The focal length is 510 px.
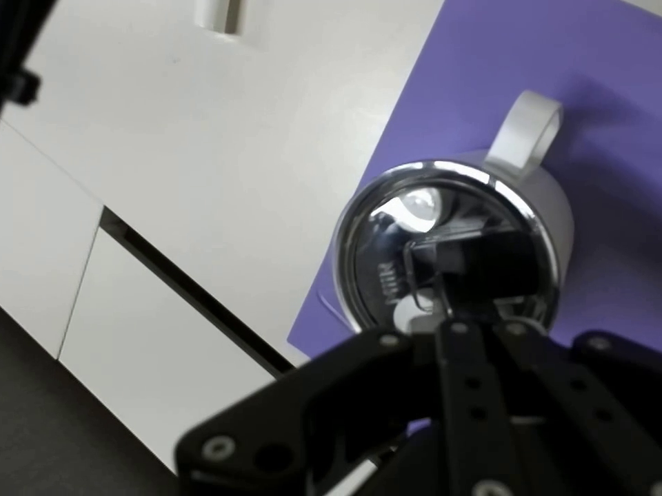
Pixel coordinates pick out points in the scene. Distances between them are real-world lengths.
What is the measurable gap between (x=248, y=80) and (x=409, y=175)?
0.594 ft

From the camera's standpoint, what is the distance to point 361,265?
0.664 feet

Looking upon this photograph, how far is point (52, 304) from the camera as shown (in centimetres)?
47.8

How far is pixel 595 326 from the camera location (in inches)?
10.22

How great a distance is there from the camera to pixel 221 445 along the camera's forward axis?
88mm

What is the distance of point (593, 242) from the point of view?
9.79 inches

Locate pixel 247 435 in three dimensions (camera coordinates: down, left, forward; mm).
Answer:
(33, 14, 90)

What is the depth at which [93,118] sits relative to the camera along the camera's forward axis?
0.400 meters

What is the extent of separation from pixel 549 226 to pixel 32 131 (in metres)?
0.425

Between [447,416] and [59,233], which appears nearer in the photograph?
[447,416]

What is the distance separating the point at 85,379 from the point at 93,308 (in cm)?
7.7

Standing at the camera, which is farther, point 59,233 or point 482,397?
point 59,233

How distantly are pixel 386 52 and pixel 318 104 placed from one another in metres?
0.052

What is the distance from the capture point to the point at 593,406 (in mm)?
88

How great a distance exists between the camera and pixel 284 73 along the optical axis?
0.314m

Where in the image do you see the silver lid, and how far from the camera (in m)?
[373,249], 0.199 m

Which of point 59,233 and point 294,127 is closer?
point 294,127

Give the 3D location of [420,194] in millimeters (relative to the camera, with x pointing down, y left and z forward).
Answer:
(-20, -34, 187)
